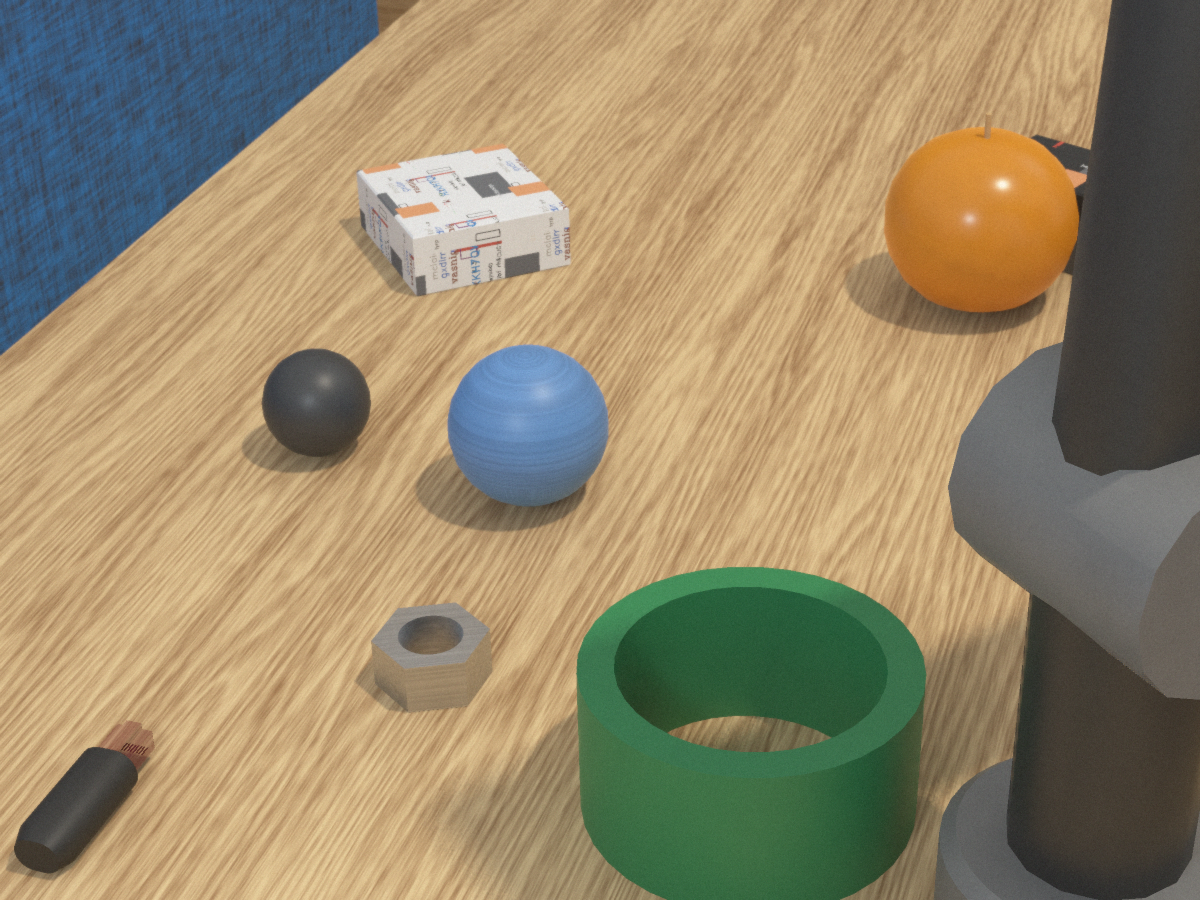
How far is the plug at (83,799) from where the picture was taken (millimeters)? A rough figure will do. Number only.
591
In this picture, how far from the camera is the spot at pixel (992,398) (millimeters)? A rough figure will do. Number only.
490
For the spot at pixel (1184,821) and the spot at pixel (259,598), whose distance to the camera is larger?
spot at pixel (259,598)
What is the direct line distance between the plug at (83,799) and the ball at (528,425) (millimeters)? A rough figure will do. Number only.
199
